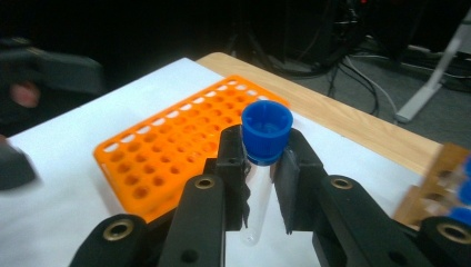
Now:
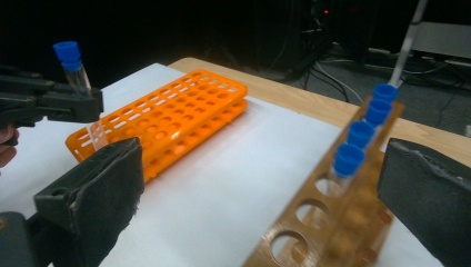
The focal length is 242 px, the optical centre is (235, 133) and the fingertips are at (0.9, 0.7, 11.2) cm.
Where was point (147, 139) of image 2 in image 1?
[179, 161]
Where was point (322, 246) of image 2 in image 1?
out of view
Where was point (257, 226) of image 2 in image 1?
out of view
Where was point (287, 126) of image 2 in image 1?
[330, 152]
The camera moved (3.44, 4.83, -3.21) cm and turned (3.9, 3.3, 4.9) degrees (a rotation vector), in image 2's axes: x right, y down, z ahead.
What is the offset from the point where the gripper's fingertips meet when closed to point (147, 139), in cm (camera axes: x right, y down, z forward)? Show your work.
Same point in image 1: (179, 161)
Lens distortion: small
With the camera's turn undone = (179, 161) rotated by (-3.9, -3.3, -4.9) degrees = (167, 184)
Shift in y = 184 - 139 = 45 px
Pixels from centre = 184 - 133 = 51 px
Depth = (focal length × move down - pixels from centre × move ahead) / shift = (242 × 4.83 - 51 × (-3.21)) / 45 = (1168.86 - (-163.71)) / 45 = 1332.57 / 45 = 29.6 cm
Right of the camera = (x - centre x) × depth / focal length = (147 - 235) × 29.6 / 242 = -10.8 cm
Down from the camera = (y - centre y) × depth / focal length = (139 - 133) × 29.6 / 242 = 0.7 cm
From the fingertips = (right, down, depth) - fingertips = (-10.8, 0.7, 29.6) - (0.9, 0.7, 11.2) = (-11.7, 0.0, 18.4) cm
Between the fingers? no
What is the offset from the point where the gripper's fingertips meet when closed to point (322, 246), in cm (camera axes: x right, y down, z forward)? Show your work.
Same point in image 1: out of view, so can't triangulate
Depth ≈ 14.7 cm
Right of the camera = (x - centre x) × depth / focal length = (322 - 235) × 14.7 / 242 = 5.3 cm
Down from the camera = (y - centre y) × depth / focal length = (246 - 133) × 14.7 / 242 = 6.9 cm
From the fingertips = (right, down, depth) - fingertips = (5.3, 6.9, 14.7) - (0.9, 0.7, 11.2) = (4.4, 6.2, 3.5) cm
Between the fingers? no
